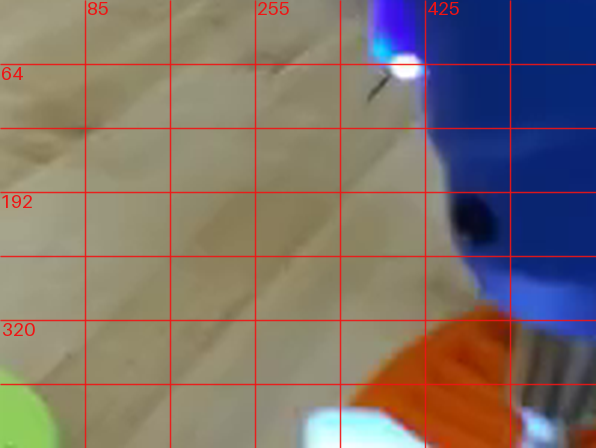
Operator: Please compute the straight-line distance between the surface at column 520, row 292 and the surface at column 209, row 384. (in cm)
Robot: around 32.7 cm
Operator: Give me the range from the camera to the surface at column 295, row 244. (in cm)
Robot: around 52.3 cm
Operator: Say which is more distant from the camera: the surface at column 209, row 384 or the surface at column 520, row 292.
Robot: the surface at column 209, row 384
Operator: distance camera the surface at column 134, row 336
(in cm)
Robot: around 44.4 cm
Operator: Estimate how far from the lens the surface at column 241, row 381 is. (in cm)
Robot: around 43.2 cm
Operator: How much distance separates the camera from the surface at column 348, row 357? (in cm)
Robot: around 45.7 cm
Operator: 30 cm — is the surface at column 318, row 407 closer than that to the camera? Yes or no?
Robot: no
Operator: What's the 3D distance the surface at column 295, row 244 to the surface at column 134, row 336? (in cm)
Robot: around 11.0 cm
